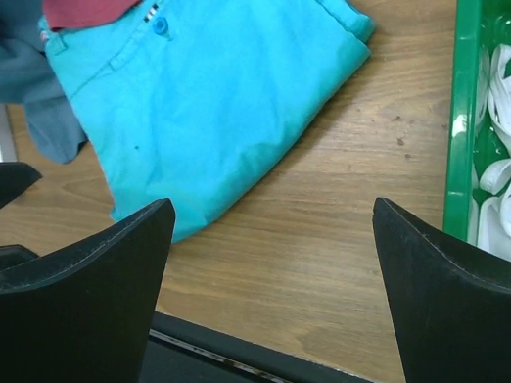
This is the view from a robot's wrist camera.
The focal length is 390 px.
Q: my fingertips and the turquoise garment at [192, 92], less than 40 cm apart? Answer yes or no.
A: Yes.
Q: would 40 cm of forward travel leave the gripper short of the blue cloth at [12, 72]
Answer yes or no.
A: No.
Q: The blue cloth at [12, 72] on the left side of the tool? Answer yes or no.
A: Yes.
